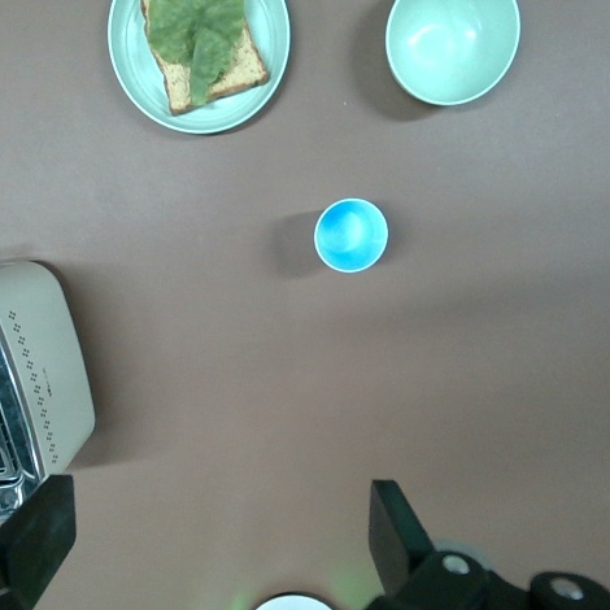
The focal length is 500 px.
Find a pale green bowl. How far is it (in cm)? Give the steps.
Pixel: (451, 48)
Edges: (387, 52), (515, 52)
Size in pixels = 515 - 387 = 128 px
Physical size ≈ 13.2 cm
Depth = focal length * physical size / size in pixels = 500 * 13.2 / 128 = 51.6 cm
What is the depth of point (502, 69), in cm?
52.6
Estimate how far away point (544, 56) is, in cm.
56.0
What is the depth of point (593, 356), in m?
0.64
